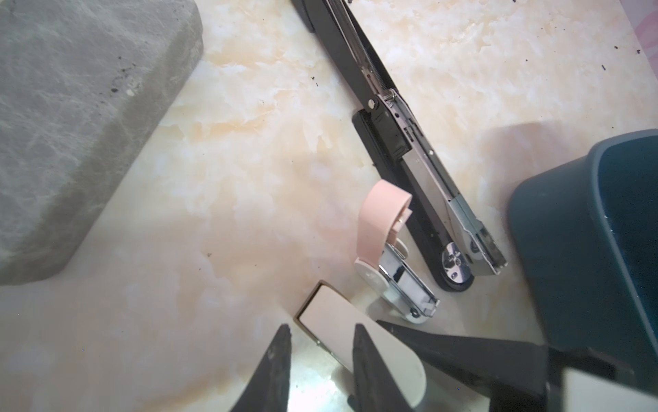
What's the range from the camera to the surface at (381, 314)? The depth is 6.3 inches.
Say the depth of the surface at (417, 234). Maybe 6.9 inches.
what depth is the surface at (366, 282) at Its depth is about 6.4 inches.
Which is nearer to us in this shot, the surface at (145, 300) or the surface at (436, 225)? That's the surface at (145, 300).
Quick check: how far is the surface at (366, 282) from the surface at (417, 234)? ~2.1 inches
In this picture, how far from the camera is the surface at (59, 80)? 4.1 inches or so.
